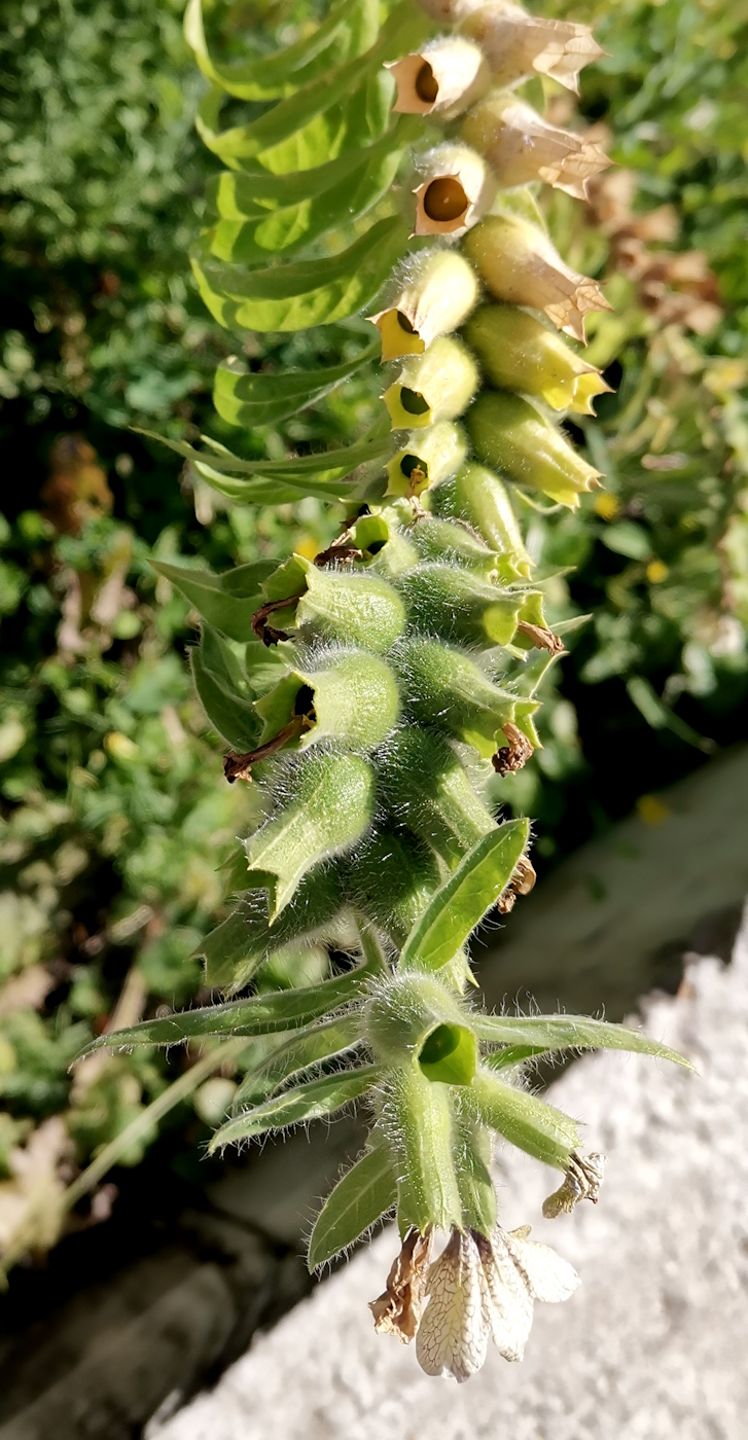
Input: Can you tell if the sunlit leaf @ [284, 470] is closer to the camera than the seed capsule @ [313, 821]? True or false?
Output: false
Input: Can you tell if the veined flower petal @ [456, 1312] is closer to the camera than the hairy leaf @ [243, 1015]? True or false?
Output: true
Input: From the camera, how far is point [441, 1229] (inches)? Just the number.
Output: 5.9
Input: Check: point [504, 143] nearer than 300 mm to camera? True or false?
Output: true
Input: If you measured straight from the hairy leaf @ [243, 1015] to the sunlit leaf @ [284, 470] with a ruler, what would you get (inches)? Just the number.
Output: 3.4
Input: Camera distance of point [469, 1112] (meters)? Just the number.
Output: 0.161
